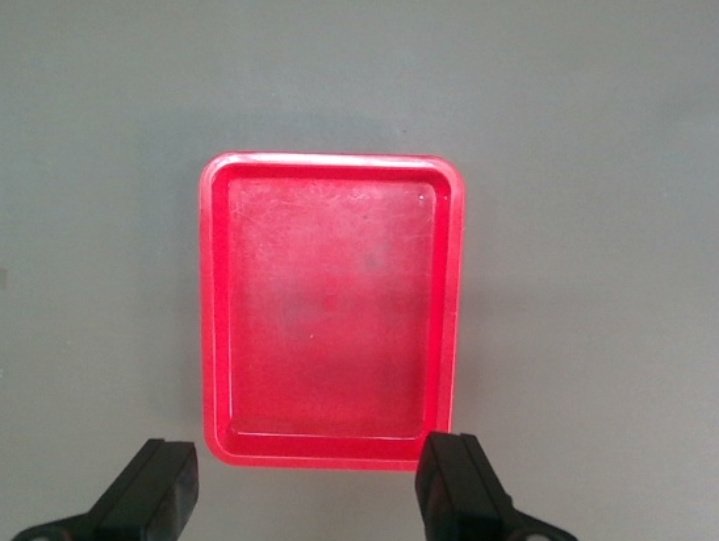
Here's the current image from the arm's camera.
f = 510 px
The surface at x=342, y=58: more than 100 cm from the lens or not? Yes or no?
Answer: No
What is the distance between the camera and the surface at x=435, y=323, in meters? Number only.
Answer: 0.539
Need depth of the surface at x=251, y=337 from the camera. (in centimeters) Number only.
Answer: 54.9
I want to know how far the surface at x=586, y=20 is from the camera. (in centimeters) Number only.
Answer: 51.7
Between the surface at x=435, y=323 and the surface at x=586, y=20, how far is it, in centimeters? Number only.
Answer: 33.9
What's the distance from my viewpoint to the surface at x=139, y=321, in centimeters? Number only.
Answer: 55.1
